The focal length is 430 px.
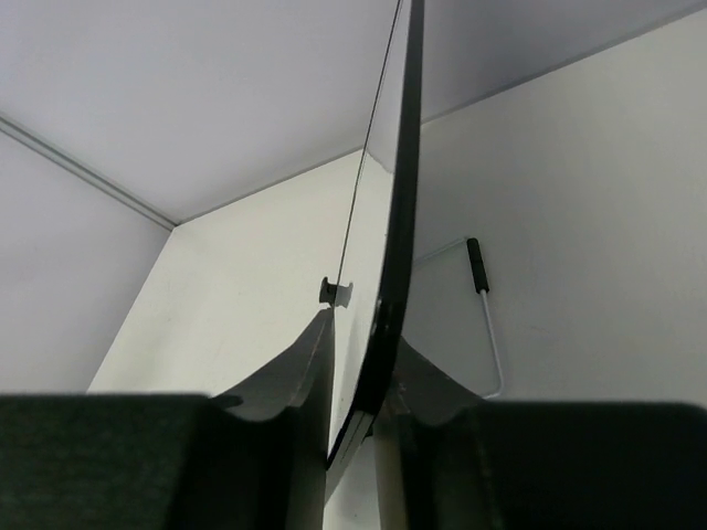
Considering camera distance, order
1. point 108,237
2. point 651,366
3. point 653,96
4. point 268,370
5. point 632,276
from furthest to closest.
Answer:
point 108,237, point 653,96, point 632,276, point 651,366, point 268,370

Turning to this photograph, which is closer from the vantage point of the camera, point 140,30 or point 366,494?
point 366,494

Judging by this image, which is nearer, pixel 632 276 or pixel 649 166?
pixel 632 276

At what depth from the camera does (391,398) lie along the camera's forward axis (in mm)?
78

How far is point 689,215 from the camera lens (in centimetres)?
27.3

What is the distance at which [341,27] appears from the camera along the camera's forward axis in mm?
483

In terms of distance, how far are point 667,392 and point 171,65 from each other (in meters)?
0.69

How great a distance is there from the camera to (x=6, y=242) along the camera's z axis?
2.890 ft

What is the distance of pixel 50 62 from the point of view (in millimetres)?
694

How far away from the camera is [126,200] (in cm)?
104.0

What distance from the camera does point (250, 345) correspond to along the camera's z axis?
548 millimetres

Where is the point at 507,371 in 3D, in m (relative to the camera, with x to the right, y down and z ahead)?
(0.107, 0.071, 0.302)

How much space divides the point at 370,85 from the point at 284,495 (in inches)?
21.60

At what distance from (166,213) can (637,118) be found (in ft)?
3.30

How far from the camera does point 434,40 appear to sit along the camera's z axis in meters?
0.46

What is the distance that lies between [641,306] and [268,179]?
655mm

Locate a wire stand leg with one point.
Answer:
[487,321]

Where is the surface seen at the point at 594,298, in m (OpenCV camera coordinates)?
(0.161, 0.019, 0.287)
